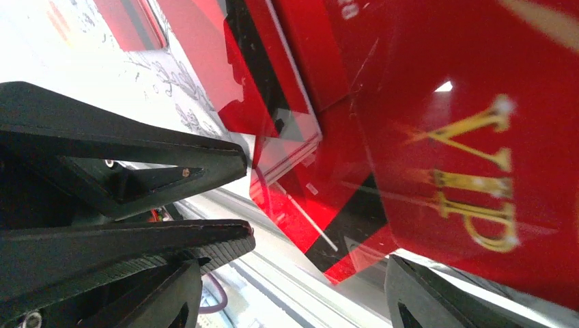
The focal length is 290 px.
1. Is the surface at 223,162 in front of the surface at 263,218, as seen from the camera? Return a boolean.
true
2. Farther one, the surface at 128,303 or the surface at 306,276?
the surface at 306,276
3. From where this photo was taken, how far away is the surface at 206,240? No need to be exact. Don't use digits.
eight centimetres
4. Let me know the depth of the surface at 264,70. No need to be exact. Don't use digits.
seven centimetres
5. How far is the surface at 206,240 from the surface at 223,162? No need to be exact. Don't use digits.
three centimetres
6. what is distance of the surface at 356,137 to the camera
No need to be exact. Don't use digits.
six centimetres
